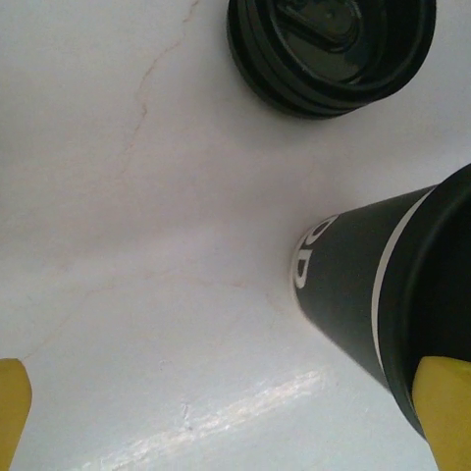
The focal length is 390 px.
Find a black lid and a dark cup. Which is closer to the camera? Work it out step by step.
Black lid: at (317, 58), depth ≈ 17.9 cm
Dark cup: at (411, 277), depth ≈ 10.2 cm
Comparison: 10.2 < 17.9
Closer to the camera: dark cup
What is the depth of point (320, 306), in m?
0.165
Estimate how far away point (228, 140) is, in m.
0.198
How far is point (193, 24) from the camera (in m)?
0.194
